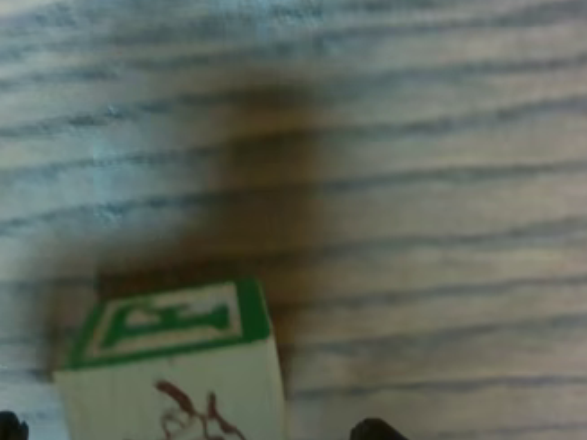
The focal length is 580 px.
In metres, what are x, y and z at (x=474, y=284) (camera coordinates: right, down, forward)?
(0.032, 0.012, 0.110)

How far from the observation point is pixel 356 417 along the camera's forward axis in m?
0.113

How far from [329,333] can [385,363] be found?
1.2cm

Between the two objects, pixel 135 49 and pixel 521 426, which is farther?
pixel 521 426

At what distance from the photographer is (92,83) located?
9.3 centimetres

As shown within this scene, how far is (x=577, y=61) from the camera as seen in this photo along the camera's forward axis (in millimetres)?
104

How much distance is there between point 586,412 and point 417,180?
57 mm

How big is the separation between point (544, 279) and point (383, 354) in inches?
1.24

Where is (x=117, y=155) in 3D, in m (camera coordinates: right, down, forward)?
(-0.030, -0.011, 0.096)

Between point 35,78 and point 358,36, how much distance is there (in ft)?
0.176

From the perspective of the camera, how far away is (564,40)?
4.06 inches

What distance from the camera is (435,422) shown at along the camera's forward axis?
115mm

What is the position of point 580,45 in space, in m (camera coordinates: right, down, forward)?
(0.046, -0.028, 0.104)

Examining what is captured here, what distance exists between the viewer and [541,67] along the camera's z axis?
0.104 meters

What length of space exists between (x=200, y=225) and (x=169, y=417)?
34mm

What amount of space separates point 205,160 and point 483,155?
1.87 inches

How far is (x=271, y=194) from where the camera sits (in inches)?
4.00

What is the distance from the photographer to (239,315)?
90 millimetres

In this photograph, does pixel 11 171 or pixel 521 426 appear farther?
pixel 521 426

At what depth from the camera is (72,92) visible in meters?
0.093
